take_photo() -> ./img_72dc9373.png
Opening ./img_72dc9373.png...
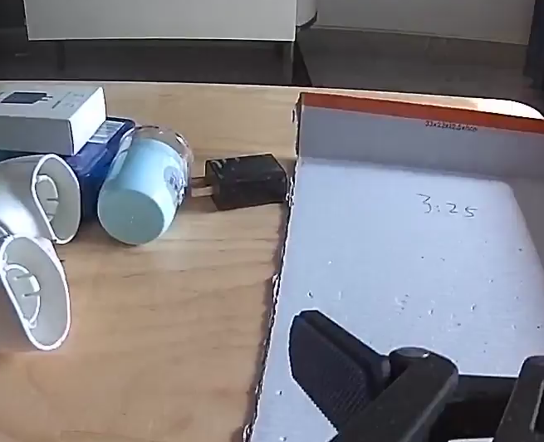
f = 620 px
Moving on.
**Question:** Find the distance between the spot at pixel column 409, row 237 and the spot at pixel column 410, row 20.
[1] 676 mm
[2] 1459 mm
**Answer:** [2] 1459 mm

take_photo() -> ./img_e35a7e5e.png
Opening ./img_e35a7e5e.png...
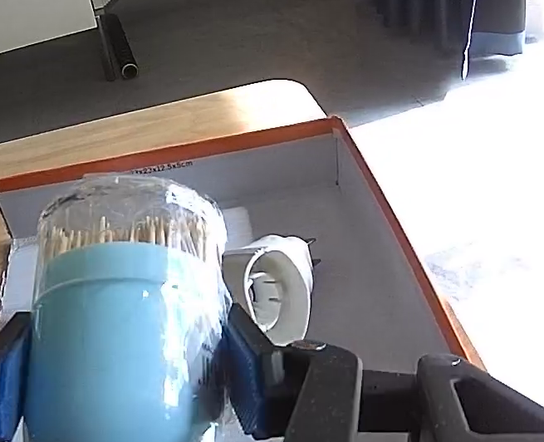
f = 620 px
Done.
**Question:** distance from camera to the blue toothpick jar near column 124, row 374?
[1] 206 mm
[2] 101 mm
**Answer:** [2] 101 mm

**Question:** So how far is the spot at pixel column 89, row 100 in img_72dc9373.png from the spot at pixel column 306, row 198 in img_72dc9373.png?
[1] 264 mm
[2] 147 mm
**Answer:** [2] 147 mm

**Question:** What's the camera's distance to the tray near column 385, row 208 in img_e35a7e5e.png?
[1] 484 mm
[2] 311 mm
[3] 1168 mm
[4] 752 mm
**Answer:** [2] 311 mm

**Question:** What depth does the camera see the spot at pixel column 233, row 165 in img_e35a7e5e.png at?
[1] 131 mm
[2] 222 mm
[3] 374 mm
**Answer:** [3] 374 mm

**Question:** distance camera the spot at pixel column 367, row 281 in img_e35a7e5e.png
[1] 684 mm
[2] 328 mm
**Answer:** [2] 328 mm

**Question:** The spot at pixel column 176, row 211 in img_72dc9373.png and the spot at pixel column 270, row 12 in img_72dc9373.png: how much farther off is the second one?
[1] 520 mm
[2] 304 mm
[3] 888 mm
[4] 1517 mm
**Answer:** [3] 888 mm

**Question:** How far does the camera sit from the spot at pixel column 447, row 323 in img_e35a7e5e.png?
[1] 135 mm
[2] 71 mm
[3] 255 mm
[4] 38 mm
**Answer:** [3] 255 mm

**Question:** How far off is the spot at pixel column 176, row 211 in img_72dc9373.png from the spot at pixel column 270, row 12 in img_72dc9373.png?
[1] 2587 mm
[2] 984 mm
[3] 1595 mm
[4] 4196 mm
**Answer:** [2] 984 mm

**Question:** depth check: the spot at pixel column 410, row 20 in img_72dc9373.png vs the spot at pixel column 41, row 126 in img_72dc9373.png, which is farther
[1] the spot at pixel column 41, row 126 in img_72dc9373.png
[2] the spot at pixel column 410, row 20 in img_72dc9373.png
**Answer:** [2] the spot at pixel column 410, row 20 in img_72dc9373.png

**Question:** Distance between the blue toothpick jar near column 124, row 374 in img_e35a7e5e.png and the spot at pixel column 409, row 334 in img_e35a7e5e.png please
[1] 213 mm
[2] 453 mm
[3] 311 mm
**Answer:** [1] 213 mm

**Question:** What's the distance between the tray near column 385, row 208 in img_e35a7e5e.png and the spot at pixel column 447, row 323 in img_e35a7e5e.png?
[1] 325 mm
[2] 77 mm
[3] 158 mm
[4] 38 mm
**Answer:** [2] 77 mm

